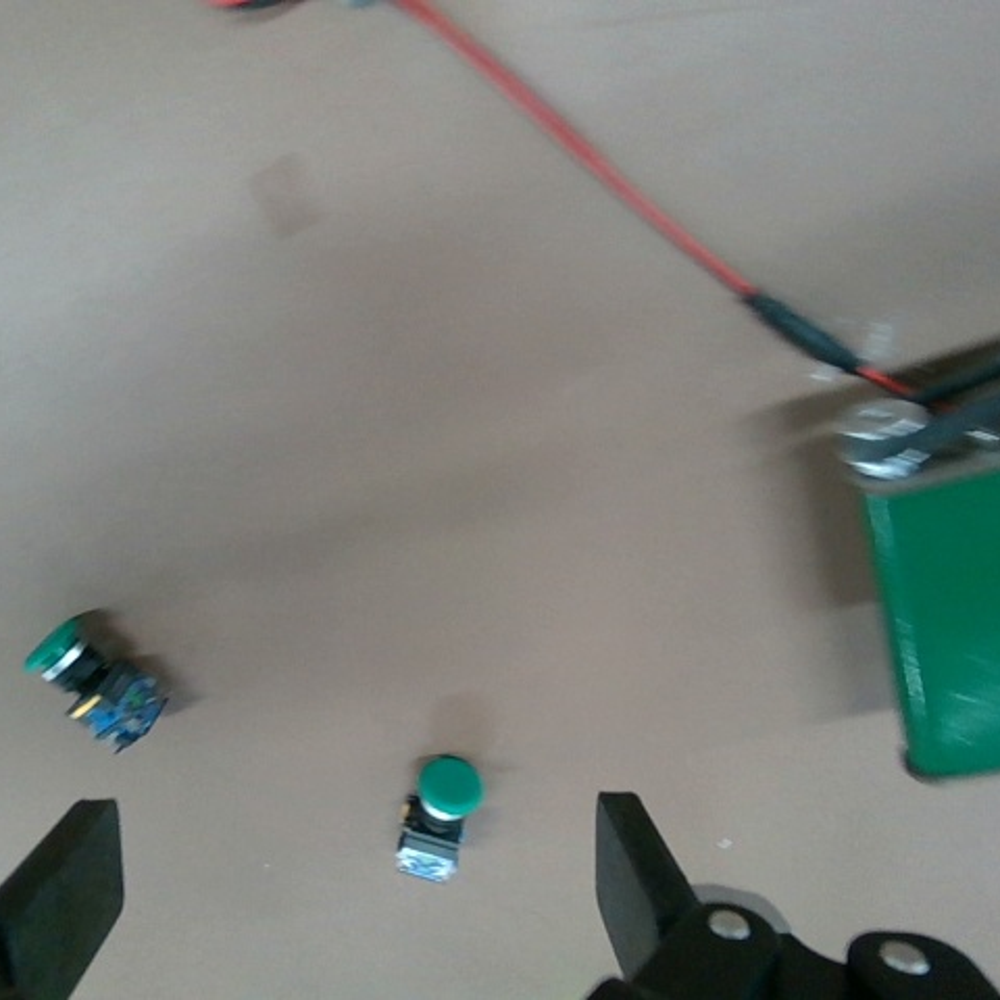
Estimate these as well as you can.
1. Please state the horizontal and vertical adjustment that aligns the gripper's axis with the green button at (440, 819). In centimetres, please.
2.5 cm right; 14.5 cm down.
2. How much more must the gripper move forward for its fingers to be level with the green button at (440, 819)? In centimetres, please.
29.4 cm.
